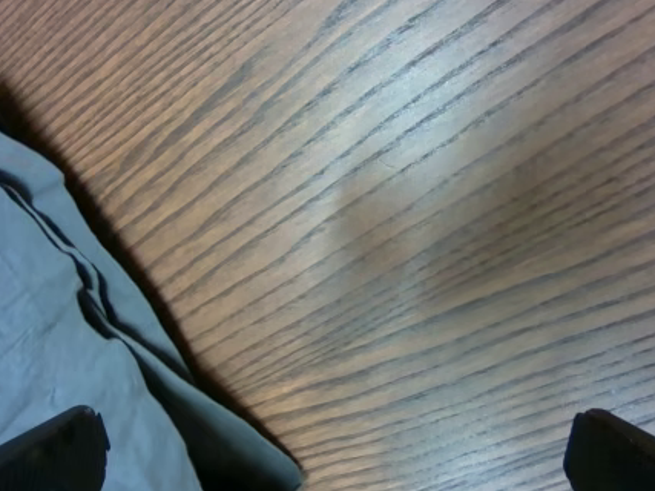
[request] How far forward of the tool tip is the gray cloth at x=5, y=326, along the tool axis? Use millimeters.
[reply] The gray cloth at x=5, y=326 is 143 mm ahead.
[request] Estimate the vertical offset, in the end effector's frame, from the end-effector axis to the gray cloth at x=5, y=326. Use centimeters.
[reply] Move 6.9 cm down.
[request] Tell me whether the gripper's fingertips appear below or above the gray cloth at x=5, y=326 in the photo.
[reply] In the photo, the gripper's fingertips are below the gray cloth at x=5, y=326.
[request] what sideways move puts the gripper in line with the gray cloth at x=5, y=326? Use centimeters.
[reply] Roughly 17.2 cm left.
